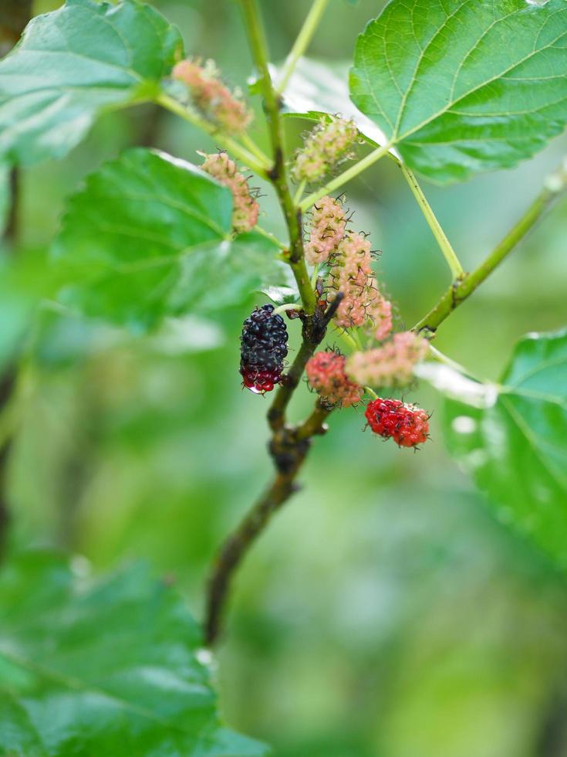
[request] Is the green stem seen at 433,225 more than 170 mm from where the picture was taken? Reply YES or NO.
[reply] YES.
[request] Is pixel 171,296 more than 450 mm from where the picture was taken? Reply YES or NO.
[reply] NO.
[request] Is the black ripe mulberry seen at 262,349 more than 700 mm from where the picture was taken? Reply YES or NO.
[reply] NO.
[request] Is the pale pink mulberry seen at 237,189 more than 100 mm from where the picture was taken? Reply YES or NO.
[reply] YES.
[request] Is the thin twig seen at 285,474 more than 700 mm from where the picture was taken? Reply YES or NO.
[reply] NO.
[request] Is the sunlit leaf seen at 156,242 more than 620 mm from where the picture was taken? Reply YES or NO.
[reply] NO.
